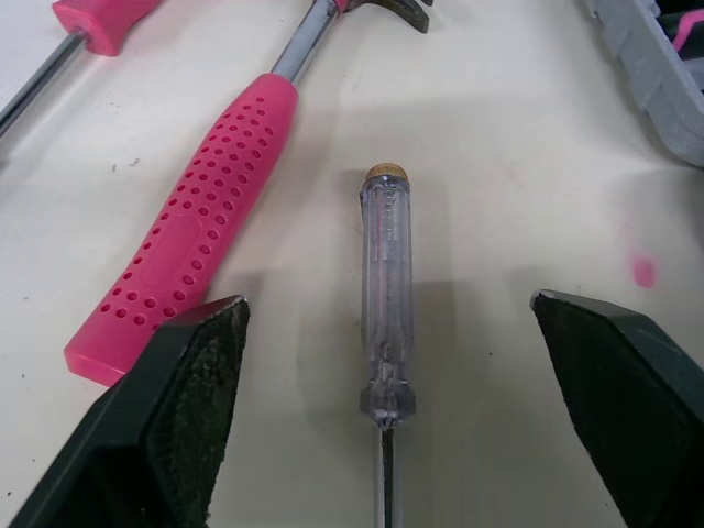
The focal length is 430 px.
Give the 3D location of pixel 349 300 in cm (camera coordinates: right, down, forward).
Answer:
(-0.2, 0.9, 11.3)

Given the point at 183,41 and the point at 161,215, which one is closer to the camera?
the point at 161,215

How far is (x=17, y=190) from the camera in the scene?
0.414ft

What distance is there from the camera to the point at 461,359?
106mm

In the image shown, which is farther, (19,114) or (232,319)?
(19,114)

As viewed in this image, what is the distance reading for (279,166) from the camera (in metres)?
0.13

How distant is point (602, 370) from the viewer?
0.241ft

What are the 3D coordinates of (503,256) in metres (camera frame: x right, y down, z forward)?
(0.040, -0.003, 0.118)

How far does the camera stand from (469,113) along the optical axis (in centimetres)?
14.0

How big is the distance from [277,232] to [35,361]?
0.07m

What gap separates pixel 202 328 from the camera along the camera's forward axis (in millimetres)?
74

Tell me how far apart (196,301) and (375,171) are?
5.9 centimetres

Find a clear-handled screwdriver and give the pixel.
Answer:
(385,265)

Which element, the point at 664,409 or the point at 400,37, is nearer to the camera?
the point at 664,409

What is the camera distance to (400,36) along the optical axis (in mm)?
156

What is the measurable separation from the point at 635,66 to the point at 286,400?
0.477 ft

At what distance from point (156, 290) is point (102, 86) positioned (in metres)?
0.09

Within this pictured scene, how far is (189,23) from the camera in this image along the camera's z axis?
6.27 inches
